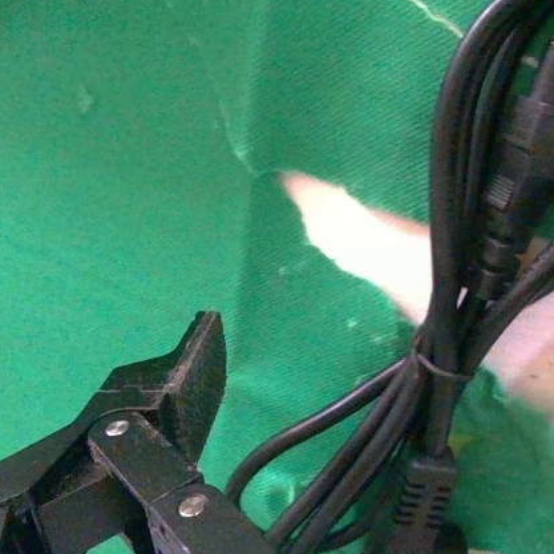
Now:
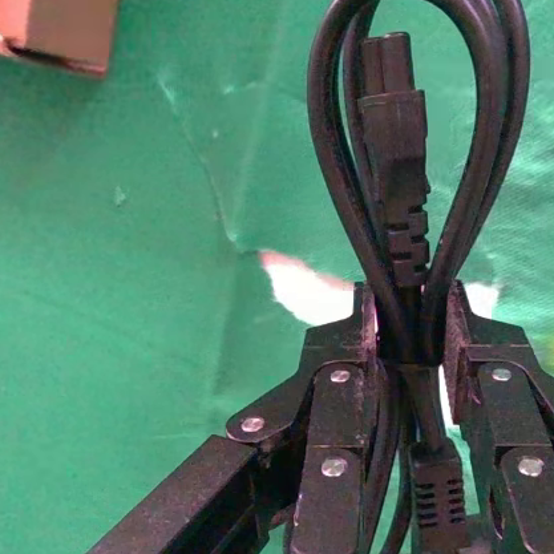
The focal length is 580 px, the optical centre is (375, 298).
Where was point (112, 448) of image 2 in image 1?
hidden
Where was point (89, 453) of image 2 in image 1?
hidden
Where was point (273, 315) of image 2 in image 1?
[305, 263]
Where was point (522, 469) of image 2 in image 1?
on the gripper
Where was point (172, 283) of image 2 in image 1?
[166, 220]
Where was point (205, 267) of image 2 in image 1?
[208, 198]
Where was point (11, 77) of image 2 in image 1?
out of view
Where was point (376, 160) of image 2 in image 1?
moved
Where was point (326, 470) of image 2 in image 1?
on the gripper
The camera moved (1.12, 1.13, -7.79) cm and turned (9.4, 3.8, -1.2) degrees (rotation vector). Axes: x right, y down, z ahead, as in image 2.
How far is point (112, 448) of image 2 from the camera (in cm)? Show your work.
In image 1: hidden, so can't triangulate
Depth: about 30.7 cm
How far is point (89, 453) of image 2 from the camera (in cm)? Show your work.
In image 1: hidden, so can't triangulate
Depth: about 31.3 cm
